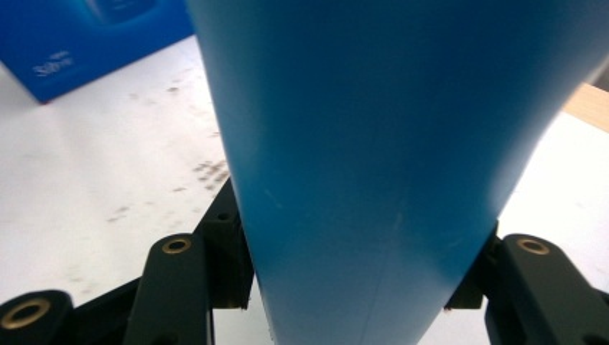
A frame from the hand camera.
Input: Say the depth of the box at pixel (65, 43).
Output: 30.7 cm, roughly.
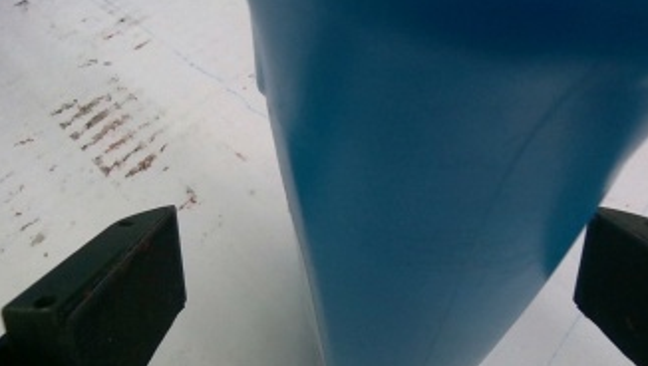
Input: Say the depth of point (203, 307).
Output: 17.1 cm, roughly.
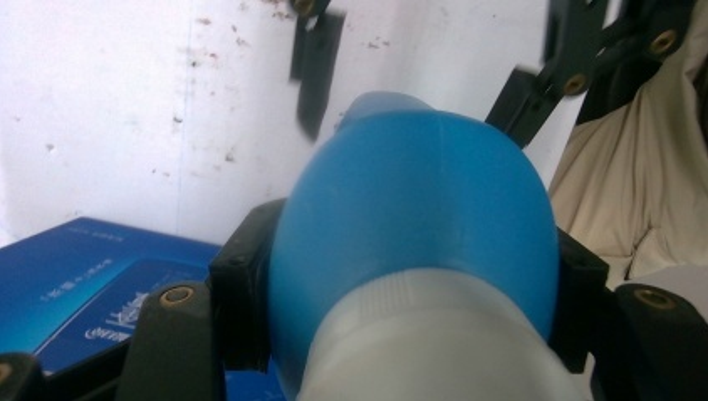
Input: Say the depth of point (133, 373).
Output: 5.4 cm, roughly.
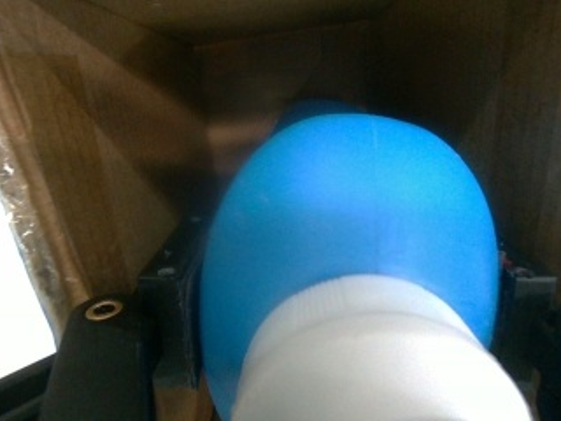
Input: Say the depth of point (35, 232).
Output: 6.6 cm, roughly.
